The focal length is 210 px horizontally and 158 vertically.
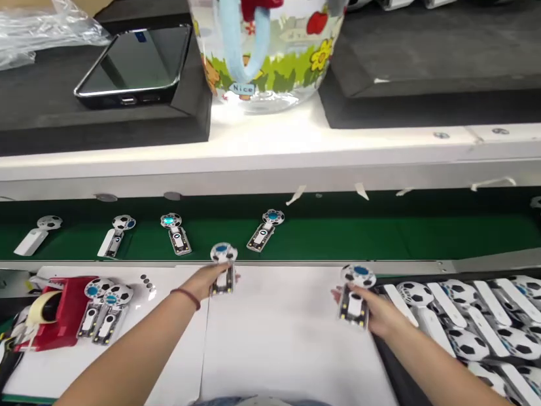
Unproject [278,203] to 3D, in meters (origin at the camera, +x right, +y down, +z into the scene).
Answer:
(0.020, 0.005, 0.655)

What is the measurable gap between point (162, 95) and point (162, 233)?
0.62 meters

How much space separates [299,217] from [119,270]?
0.58m

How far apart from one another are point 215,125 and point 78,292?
650 mm

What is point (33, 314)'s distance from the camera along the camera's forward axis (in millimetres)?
359

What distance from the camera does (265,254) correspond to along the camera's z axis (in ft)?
2.05

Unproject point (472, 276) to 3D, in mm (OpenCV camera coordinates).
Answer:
(498, 249, 603)

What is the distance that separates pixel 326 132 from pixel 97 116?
5.63 inches

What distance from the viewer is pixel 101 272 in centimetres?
51.0

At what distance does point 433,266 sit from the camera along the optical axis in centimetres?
61.9

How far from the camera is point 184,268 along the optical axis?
549mm

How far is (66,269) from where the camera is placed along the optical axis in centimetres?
51.3

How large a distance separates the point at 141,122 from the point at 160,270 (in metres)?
0.58

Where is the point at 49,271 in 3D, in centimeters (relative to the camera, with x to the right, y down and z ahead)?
(-67.7, 27.8, 50.8)

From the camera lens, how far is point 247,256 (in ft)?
2.19

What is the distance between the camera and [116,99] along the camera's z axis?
0.14 m

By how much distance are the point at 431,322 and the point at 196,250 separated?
24.36 inches

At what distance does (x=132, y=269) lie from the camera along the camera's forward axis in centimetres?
52.8
